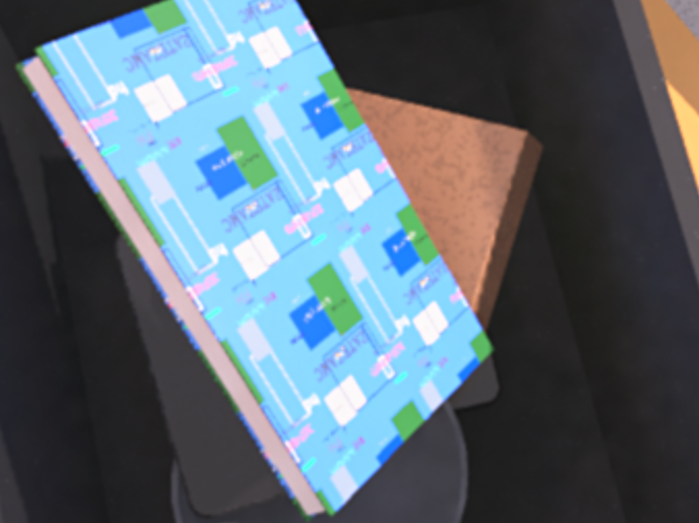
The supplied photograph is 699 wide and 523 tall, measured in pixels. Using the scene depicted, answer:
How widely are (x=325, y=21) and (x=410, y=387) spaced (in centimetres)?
31.8

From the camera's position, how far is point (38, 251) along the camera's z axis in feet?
2.04

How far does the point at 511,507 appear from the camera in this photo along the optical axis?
644 millimetres

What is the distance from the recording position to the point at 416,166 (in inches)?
21.63

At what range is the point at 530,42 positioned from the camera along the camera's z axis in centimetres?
64.7

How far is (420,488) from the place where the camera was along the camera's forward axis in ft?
2.03

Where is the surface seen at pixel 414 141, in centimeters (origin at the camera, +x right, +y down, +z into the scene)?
(3.1, -5.6, 55.2)

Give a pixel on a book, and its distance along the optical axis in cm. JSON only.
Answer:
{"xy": [265, 224], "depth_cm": 45.4}

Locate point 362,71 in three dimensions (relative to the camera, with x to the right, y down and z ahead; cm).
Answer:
(0.9, -11.6, 72.7)

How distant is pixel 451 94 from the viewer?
2.372 feet

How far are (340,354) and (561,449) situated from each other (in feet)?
0.80

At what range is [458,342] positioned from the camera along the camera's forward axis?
50.9cm

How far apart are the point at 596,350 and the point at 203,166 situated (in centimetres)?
28.1

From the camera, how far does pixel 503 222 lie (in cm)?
53.2
